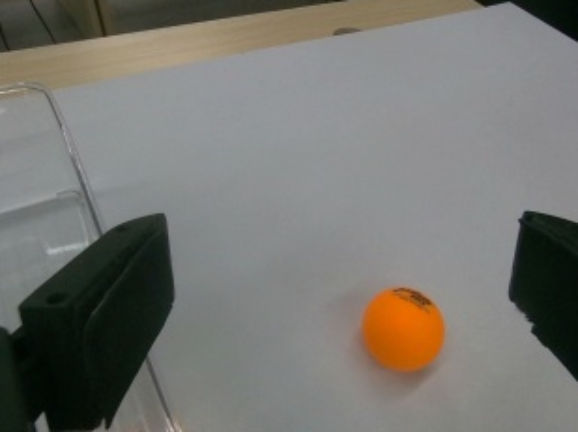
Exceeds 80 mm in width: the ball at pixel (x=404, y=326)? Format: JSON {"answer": false}
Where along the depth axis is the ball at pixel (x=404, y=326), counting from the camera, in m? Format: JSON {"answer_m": 0.186}
